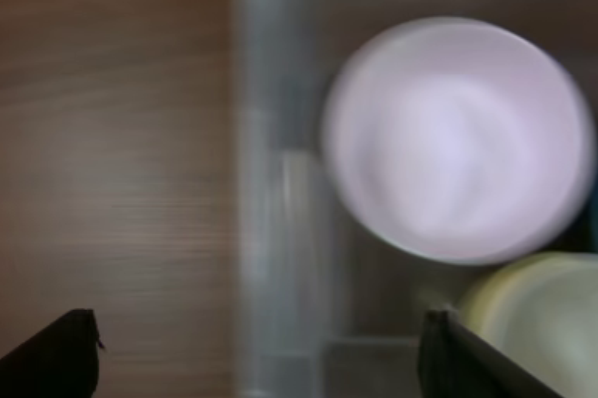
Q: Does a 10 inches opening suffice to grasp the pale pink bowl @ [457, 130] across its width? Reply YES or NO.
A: YES
